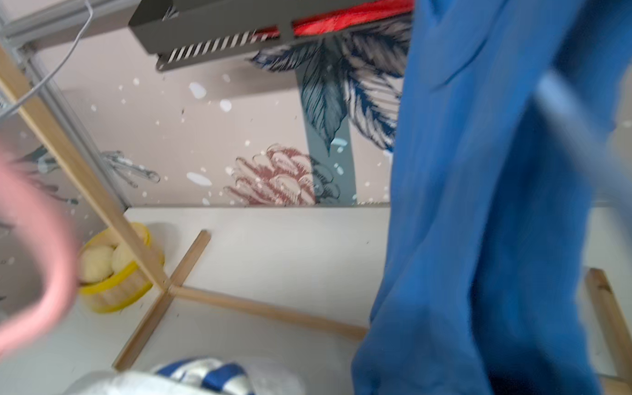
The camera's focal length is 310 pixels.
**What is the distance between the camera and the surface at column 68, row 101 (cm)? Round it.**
That's 64 cm.

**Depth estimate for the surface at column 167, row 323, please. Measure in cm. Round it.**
Approximately 48 cm.

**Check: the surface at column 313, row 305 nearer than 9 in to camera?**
no

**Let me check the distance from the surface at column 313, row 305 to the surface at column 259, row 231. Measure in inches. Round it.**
Just about 8 in.

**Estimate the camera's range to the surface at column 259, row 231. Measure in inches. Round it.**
Somewhere near 24 in.

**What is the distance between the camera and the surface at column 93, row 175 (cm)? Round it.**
It's about 38 cm away.

